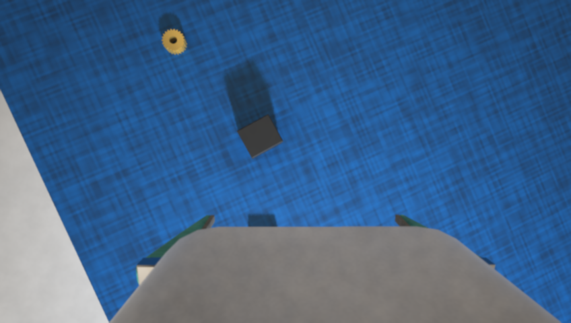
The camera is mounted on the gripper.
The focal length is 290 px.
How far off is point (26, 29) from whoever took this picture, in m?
0.263 m.

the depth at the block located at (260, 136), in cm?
25.3 cm.

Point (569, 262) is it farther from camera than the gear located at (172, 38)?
Yes.

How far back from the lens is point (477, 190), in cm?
30.4 cm.

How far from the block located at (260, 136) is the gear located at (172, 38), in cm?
12.7 cm.

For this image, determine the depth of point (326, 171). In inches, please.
11.4 in.

